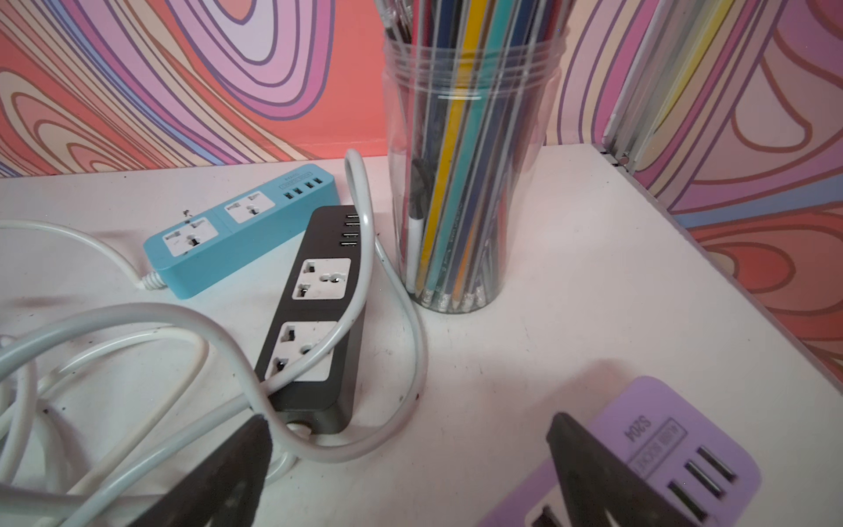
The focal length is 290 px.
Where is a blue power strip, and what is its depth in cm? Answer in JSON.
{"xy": [197, 251], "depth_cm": 22.7}
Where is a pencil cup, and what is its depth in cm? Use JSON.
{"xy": [470, 103], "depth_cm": 12.0}
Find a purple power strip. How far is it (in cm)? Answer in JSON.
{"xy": [654, 431], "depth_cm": 12.7}
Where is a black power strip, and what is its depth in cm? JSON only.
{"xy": [314, 401], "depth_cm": 14.4}
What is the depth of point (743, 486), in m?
0.112
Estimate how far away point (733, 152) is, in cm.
27.4
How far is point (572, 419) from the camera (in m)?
0.087
